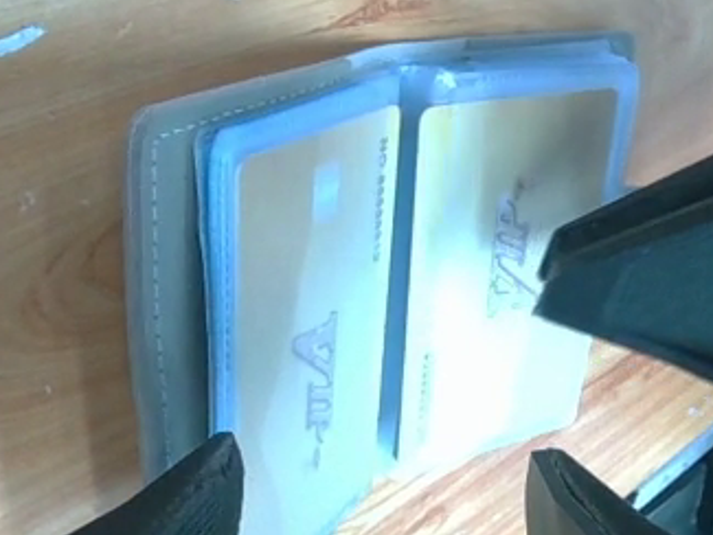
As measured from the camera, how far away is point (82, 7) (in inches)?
5.94

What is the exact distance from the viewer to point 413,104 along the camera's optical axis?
0.605 ft

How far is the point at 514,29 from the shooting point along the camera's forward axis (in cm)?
21.7

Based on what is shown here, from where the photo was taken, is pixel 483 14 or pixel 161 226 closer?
pixel 161 226

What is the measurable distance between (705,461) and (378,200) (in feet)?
0.873

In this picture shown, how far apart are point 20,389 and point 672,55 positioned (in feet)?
0.631

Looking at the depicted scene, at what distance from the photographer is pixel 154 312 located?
145 millimetres

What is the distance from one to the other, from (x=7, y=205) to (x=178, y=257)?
0.031 meters

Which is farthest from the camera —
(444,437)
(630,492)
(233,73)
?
(630,492)

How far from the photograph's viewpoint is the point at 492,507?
0.930 feet

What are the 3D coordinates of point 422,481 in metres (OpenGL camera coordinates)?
(0.018, -0.058, -0.254)

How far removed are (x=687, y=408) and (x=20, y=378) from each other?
267 mm

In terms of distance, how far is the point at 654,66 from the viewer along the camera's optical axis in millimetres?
260

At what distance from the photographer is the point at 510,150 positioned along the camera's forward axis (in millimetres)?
202

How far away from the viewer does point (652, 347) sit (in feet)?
0.607

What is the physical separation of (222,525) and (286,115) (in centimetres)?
6.5

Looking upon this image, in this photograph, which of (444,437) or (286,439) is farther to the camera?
(444,437)

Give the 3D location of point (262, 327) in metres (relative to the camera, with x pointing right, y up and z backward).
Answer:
(-0.016, -0.011, -0.162)

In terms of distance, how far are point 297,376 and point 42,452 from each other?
0.048 meters

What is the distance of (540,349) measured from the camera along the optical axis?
23.5 cm

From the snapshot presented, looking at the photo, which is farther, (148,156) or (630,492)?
(630,492)

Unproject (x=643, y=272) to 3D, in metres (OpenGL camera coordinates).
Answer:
(0.054, -0.001, -0.178)

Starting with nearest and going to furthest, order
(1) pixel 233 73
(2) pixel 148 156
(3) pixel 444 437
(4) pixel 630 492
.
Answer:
1. (2) pixel 148 156
2. (1) pixel 233 73
3. (3) pixel 444 437
4. (4) pixel 630 492
